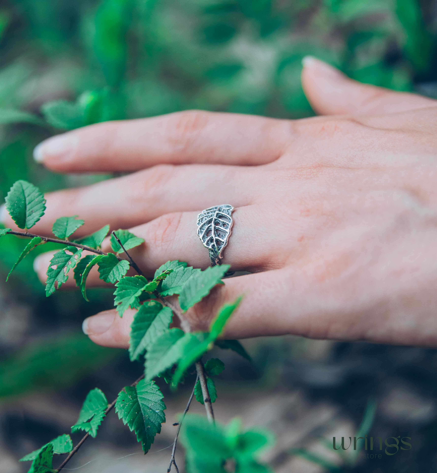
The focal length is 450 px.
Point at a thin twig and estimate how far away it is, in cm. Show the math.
Location: (59, 241)
Edges: (7, 231), (122, 258)
Size in the image = sqrt((122 - 7)^2 + (258 - 231)^2) = 118 px
True size: about 3.4 cm
Distance = focal length * true size / size in the image = 450 * 3.4 / 118 = 13.0 cm
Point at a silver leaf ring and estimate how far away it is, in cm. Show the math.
Location: (215, 230)
Edges: (212, 265), (218, 205)
Size in the image = sqrt((218 - 212)^2 + (265 - 205)^2) = 60 px
True size: about 2.0 cm
Distance = focal length * true size / size in the image = 450 * 2.0 / 60 = 15.0 cm
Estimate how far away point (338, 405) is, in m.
0.208
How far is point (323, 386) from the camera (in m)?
0.214
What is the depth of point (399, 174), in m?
0.148
